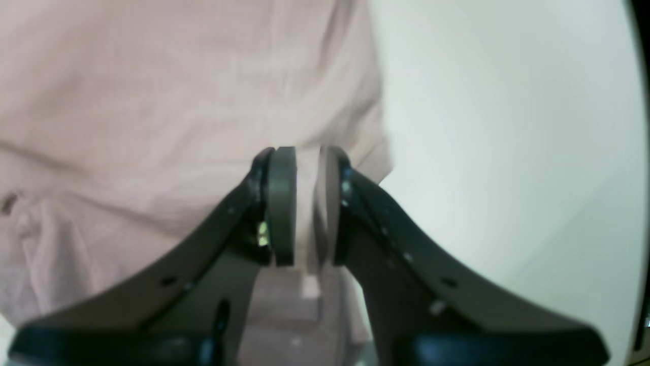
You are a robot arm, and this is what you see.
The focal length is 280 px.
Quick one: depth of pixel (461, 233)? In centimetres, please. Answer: approx. 22.0 cm
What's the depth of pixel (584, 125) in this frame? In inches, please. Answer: approx. 9.8 in
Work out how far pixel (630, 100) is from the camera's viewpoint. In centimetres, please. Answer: approx. 26.0 cm
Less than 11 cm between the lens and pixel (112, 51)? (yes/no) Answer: no
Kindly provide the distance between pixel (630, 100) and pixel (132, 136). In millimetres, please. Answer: approx. 431 mm
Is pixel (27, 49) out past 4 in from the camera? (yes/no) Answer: yes
